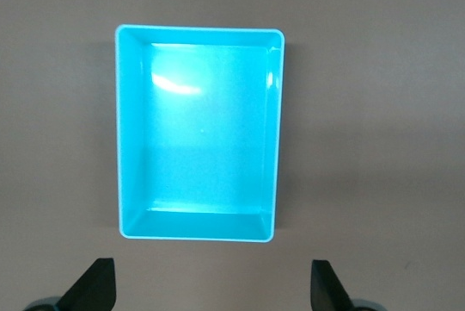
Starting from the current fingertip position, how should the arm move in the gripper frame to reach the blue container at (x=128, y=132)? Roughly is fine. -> Left 16 cm; up 6 cm; forward 37 cm
